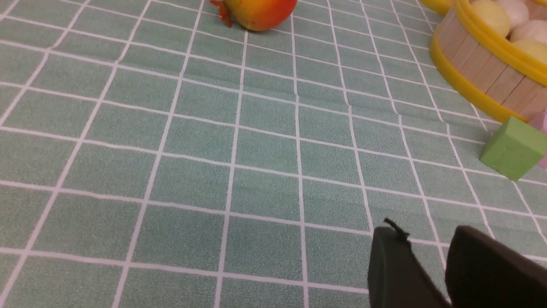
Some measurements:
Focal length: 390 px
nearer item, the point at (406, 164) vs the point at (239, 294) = the point at (239, 294)
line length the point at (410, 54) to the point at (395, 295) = 40.4cm
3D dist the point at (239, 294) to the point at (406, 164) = 17.5cm
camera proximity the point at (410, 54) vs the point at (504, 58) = the point at (504, 58)
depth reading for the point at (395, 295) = 8.5cm
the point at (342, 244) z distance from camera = 23.7cm
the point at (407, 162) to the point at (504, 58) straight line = 15.6cm
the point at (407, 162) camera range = 30.7cm
